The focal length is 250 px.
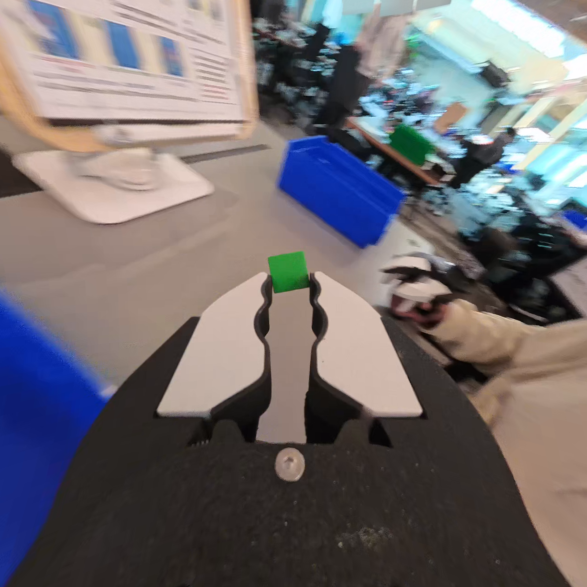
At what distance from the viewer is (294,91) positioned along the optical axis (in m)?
4.251

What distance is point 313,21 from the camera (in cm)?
438.4

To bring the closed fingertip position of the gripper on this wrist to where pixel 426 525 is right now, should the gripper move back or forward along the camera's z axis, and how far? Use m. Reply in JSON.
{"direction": "back", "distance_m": 0.102}

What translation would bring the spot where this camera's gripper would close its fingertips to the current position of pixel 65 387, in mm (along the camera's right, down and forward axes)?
(-153, 73, 24)

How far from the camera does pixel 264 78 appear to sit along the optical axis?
382.1cm

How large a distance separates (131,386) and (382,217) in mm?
533

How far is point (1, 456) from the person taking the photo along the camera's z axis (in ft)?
0.578

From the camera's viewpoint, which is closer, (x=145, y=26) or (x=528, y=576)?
(x=528, y=576)

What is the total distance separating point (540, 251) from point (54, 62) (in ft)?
11.586

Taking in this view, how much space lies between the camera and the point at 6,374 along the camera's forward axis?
203 millimetres

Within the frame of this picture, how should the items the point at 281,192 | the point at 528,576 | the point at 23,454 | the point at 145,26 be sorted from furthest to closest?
the point at 281,192, the point at 145,26, the point at 23,454, the point at 528,576

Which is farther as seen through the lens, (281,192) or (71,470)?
(281,192)

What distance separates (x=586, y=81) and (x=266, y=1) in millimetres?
5388

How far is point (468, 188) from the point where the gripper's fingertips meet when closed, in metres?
6.214

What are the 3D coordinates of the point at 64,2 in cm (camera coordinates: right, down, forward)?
(-18.9, -24.0, 20.3)

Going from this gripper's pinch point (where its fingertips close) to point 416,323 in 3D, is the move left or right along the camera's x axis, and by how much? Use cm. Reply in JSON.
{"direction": "right", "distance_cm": 24.3}

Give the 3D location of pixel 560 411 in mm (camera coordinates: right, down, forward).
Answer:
(357, 158, 329)

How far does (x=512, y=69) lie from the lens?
428.6cm

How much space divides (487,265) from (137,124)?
489mm

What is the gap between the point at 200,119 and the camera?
335 mm

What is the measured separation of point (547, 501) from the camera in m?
0.287

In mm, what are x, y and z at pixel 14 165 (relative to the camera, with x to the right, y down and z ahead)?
(-377, -174, 333)

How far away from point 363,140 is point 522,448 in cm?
271.0

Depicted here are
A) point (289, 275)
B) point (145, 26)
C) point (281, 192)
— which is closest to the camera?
point (289, 275)

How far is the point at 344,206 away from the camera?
1.780 feet

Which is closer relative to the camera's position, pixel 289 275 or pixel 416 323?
pixel 289 275

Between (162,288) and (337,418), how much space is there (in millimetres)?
304
